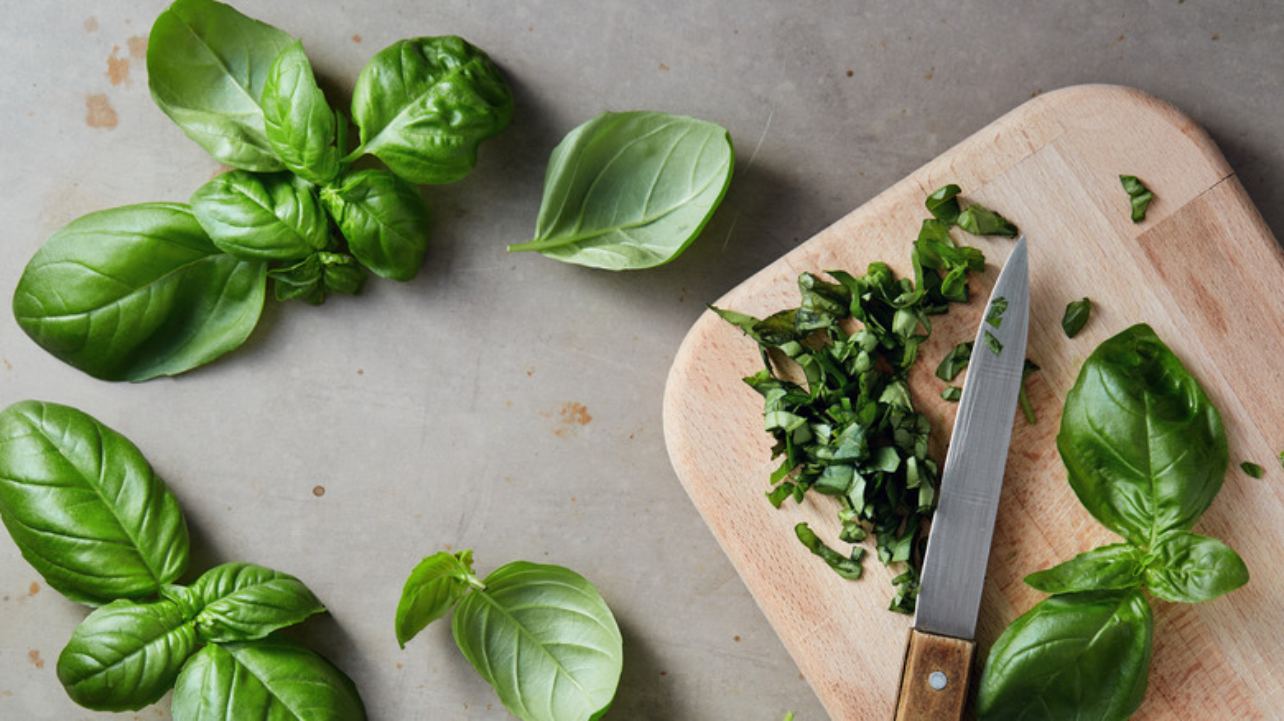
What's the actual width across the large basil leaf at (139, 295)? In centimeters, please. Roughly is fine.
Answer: Approximately 5 cm.
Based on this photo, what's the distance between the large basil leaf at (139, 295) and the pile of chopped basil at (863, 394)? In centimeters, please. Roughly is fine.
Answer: Approximately 21 cm.
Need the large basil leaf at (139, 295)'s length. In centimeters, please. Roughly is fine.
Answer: Approximately 7 cm.
